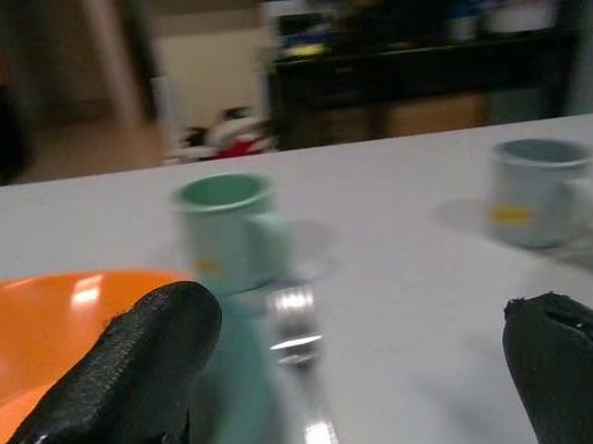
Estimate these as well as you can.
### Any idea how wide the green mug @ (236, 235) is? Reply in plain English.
To grasp the green mug @ (236, 235), the gripper must open about 7.5 cm.

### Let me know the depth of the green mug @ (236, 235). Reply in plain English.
The camera is separated from the green mug @ (236, 235) by 33.8 cm.

